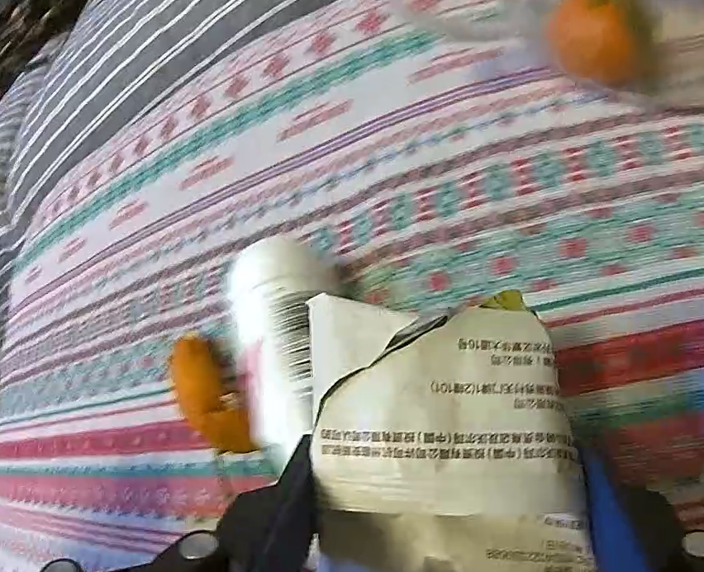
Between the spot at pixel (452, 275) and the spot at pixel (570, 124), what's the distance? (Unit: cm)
Estimated: 6.9 centimetres.
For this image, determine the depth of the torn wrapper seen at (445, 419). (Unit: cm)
Around 9.8 centimetres.
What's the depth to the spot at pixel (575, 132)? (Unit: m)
Approximately 0.159 metres.
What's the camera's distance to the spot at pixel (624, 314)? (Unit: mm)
129 millimetres or so.
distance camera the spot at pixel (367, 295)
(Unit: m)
Roughly 0.178 metres.
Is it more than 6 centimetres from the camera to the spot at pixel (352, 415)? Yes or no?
yes
